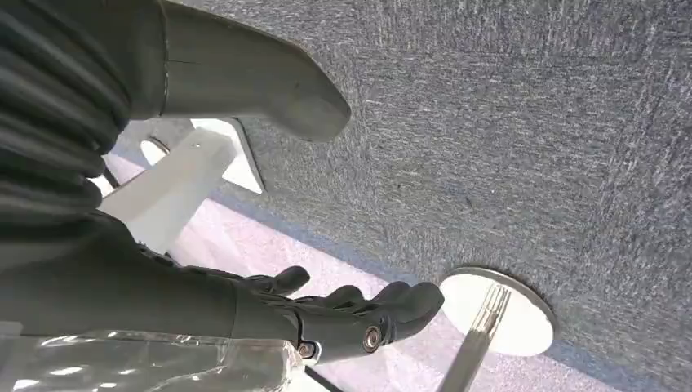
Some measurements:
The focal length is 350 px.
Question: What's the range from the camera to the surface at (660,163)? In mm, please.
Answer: About 572 mm

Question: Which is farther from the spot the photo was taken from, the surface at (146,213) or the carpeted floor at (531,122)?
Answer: The surface at (146,213)

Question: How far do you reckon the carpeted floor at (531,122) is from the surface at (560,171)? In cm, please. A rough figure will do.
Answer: About 12 cm

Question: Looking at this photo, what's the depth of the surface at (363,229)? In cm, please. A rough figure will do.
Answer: About 117 cm

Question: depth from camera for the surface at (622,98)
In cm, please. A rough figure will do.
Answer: About 54 cm

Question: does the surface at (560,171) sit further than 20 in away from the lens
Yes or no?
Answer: Yes

